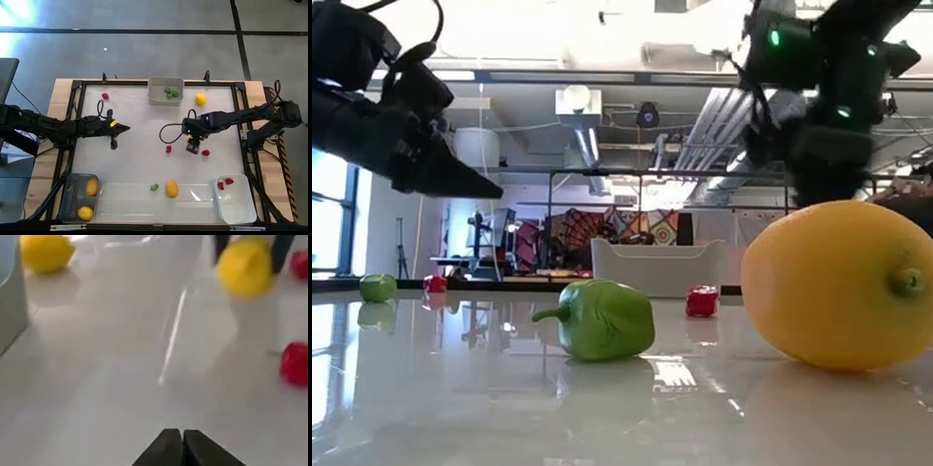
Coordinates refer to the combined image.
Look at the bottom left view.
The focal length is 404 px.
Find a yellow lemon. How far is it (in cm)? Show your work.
Location: (245, 267)
Endpoints: (239, 239), (249, 297)
Size in the image = √((249 - 239)² + (297 - 239)²) = 59 px
Real size ≈ 4.5 cm
Distance = focal length · real size / size in the image = 404 · 4.5 / 59 = 30.8 cm
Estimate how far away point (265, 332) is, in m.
0.35
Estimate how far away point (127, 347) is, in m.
0.35
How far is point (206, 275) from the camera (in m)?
0.45
